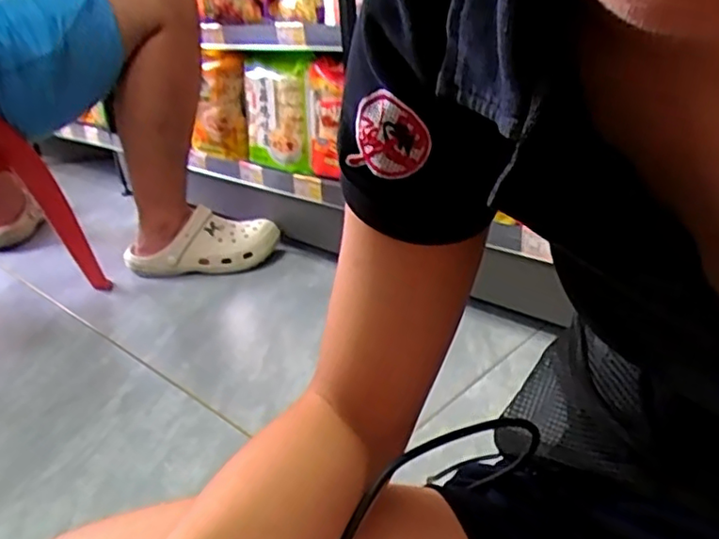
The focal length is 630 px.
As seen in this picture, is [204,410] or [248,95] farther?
[248,95]

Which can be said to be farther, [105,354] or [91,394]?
[105,354]

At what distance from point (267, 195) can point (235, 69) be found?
32.6cm

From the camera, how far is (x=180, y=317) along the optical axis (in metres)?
1.06

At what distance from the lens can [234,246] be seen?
48.47 inches

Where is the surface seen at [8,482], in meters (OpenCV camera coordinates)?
(-0.391, 0.237, 0.699)

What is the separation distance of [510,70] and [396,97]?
0.07m

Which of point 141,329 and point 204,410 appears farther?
point 141,329

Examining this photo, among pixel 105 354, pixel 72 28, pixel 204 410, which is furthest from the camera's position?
pixel 72 28

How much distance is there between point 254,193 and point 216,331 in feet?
1.19

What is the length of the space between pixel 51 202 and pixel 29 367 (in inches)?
21.55

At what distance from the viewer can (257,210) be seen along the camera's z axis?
127.2cm

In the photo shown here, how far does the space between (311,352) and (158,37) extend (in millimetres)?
651

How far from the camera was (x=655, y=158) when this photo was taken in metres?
0.21

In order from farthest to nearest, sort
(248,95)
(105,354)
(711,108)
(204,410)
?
(248,95)
(105,354)
(204,410)
(711,108)

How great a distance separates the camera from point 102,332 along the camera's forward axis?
103.6 cm

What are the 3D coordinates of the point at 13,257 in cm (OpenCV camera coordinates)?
(-72.7, -2.5, 131.9)

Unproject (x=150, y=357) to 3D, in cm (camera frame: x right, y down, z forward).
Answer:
(-31.7, 13.3, 94.9)

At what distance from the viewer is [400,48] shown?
0.26 metres

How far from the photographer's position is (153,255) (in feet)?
4.00

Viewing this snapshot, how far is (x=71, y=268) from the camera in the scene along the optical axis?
50.60 inches

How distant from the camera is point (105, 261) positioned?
1307mm

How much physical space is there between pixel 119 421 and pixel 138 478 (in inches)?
4.44
